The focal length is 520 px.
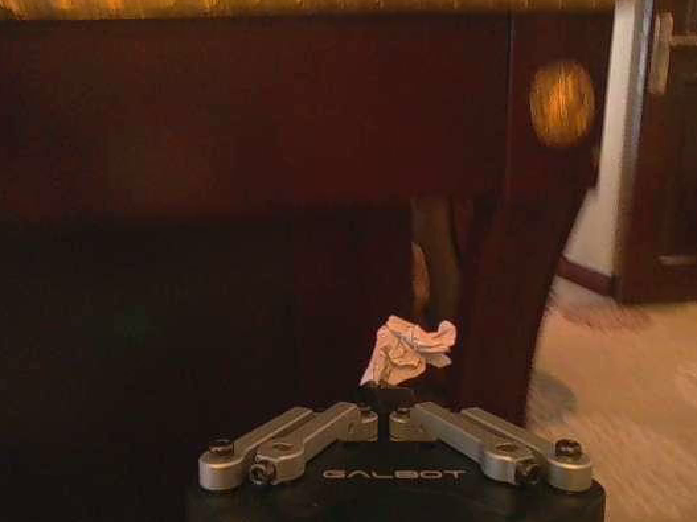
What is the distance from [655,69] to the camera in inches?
65.01

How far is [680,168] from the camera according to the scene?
172.1cm

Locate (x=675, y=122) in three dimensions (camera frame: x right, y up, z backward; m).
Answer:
(1.068, 0.454, -1.687)

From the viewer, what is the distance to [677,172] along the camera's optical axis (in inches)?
67.93

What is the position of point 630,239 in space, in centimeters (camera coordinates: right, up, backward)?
(97.4, 7.3, -177.7)

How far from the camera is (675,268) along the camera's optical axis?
179.1 cm

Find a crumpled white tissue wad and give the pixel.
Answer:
(410, 345)

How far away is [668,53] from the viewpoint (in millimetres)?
1638

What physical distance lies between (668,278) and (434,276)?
112.1 centimetres

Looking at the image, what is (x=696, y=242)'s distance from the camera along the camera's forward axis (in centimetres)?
177.6

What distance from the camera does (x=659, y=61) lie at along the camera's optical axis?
1644 millimetres

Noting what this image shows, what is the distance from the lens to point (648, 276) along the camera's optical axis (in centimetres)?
180.3
